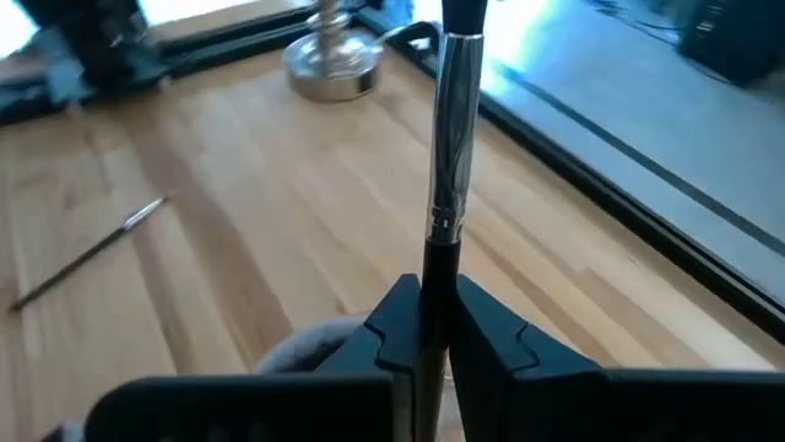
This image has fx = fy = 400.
Prompt: How long is the silver ferrule seen at 450,149? Use centimetres.
Response: ~4.2 centimetres

Prompt: Which of the thin dark handle seen at 113,237 and the silver ferrule seen at 450,149 is the camera farther from?
Response: the thin dark handle

